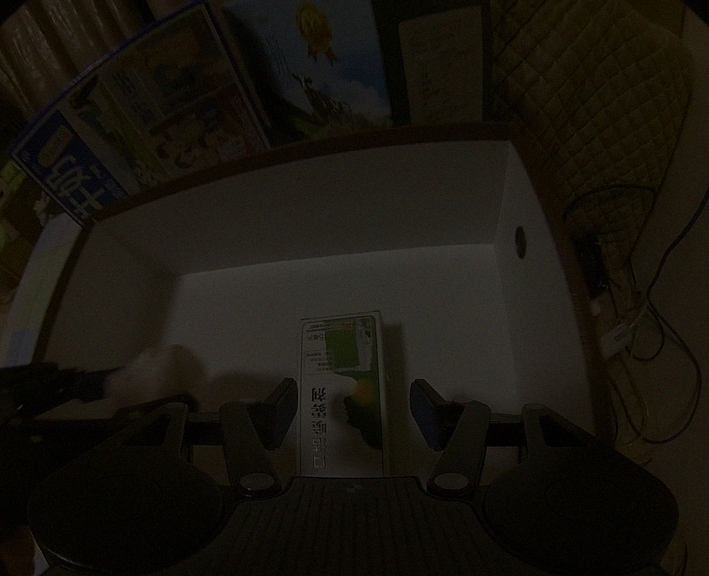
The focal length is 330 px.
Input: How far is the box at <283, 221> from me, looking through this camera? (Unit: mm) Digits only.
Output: 240
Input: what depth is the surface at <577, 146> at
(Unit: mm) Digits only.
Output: 352
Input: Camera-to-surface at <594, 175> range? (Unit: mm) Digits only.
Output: 383
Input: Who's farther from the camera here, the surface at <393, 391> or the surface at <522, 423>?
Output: surface at <393, 391>
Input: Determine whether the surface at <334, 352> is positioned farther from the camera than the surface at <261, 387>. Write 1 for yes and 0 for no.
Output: 0
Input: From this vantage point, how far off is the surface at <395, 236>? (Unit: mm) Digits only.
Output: 254
